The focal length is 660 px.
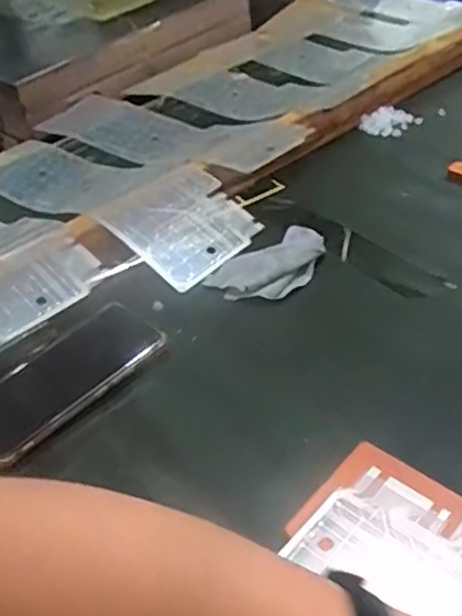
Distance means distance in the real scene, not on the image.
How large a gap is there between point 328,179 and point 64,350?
0.365 meters

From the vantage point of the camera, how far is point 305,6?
129.1 cm

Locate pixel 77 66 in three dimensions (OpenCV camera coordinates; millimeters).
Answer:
(-241, -379, 1073)

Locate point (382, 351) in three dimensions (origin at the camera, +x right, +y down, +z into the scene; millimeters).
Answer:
(128, 37, 549)

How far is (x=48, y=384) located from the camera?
0.554 meters

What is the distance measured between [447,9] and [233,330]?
0.809 m

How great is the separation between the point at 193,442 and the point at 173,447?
0.015 m

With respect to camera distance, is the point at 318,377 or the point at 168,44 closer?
the point at 318,377

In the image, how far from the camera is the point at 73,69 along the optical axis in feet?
3.498

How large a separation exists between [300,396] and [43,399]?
0.214 metres

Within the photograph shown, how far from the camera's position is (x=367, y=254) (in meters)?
0.631

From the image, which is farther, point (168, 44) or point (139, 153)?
point (168, 44)

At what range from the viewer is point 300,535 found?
40.0 centimetres

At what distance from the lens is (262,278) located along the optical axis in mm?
604

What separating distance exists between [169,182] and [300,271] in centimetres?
18.9

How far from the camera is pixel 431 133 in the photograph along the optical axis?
815mm

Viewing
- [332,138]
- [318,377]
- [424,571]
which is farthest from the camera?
[332,138]

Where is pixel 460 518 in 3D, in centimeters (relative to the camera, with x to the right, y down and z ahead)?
(14.3, 13.1, 39.5)

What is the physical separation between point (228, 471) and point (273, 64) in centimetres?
71.6

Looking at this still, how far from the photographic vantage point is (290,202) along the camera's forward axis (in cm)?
71.9

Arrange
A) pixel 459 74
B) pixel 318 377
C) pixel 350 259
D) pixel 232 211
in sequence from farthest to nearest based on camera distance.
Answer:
pixel 459 74
pixel 232 211
pixel 350 259
pixel 318 377

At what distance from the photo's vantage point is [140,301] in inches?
23.60

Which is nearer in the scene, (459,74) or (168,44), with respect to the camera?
(459,74)
